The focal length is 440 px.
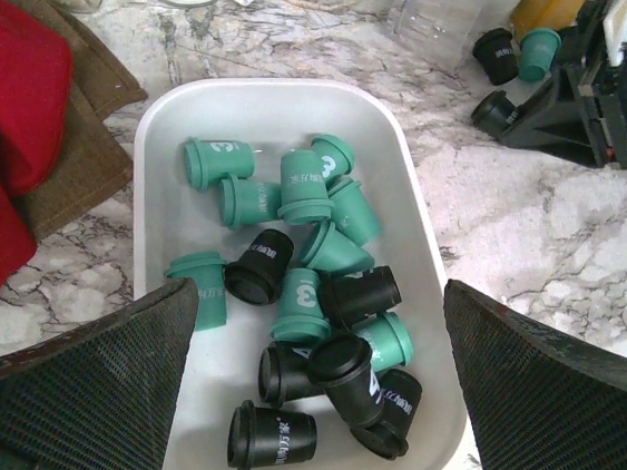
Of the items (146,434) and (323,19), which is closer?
(146,434)

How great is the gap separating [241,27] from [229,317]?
10.15 inches

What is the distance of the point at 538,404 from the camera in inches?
3.27

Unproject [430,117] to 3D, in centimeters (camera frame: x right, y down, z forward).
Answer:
(10.2, -10.2, 37.6)

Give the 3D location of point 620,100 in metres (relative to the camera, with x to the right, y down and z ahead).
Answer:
(0.174, -0.076, 0.241)

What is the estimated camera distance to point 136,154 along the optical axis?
23.9cm

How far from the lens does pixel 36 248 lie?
273mm

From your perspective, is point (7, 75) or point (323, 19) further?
point (323, 19)

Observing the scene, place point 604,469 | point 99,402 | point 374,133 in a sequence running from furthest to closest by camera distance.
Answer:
point 374,133 → point 99,402 → point 604,469

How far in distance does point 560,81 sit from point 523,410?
232 mm

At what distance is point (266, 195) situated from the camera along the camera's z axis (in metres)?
0.282

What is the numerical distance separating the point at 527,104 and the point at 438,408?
258mm

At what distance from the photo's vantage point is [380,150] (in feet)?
0.971

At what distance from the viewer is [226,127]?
297 mm

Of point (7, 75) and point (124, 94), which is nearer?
point (7, 75)

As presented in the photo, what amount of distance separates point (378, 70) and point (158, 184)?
0.743 ft

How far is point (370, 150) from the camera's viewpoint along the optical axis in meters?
0.305

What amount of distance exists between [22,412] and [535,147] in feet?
1.196

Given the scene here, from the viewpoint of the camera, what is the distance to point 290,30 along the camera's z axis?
1.278 ft

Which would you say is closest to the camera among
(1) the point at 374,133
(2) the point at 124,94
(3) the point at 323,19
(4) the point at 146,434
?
(4) the point at 146,434

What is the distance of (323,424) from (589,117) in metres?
0.247

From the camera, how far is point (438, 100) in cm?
38.6

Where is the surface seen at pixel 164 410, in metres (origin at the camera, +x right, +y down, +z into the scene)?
(-0.041, 0.049, 0.121)
